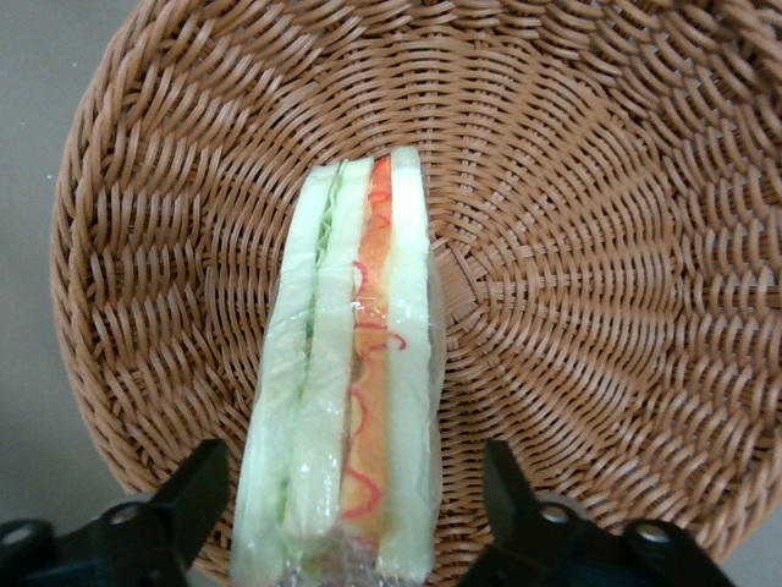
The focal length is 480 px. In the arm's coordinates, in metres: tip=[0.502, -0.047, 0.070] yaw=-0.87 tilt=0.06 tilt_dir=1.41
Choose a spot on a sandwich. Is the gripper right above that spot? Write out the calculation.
Sandwich: at (353, 415)
Spot straight below the gripper: (359, 451)
Error right in the picture ~ 0.003 m
Error up in the picture ~ 0.026 m
Picture right, in the arm's axes = (cos(yaw), sin(yaw)) = (cos(-0.87), sin(-0.87)) = (0.645, -0.764)
Picture up, in the arm's axes = (-sin(yaw), cos(yaw)) = (0.764, 0.645)
Move = error right * picture right + error up * picture up = 0.003 * (0.645, -0.764) + 0.026 * (0.764, 0.645) = (0.022, 0.014) m
Target = tip + move = (0.502, -0.047) + (0.022, 0.014) = (0.524, -0.033) m
Distance to move = sqrt(0.022**2 + 0.014**2) = 0.026 m
Lined up (within 0.02 m)? 0.026 >= 0.02, so no
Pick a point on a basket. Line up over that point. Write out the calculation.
Basket: at (585, 245)
Spot straight below the gripper: (359, 451)
Error right in the picture ~ 0.094 m
Error up in the picture ~ 0.070 m
Picture right, in the arm's axes = (cos(yaw), sin(yaw)) = (cos(-0.87), sin(-0.87)) = (0.645, -0.764)
Picture up, in the arm's axes = (-sin(yaw), cos(yaw)) = (0.764, 0.645)
Move = error right * picture right + error up * picture up = 0.094 * (0.645, -0.764) + 0.070 * (0.764, 0.645) = (0.114, -0.027) m
Target = tip + move = (0.502, -0.047) + (0.114, -0.027) = (0.616, -0.074) m
Distance to move = sqrt(0.114**2 + (-0.027)**2) = 0.117 m
Lined up before the move (within 0.02 m)? 0.117 >= 0.02, so no
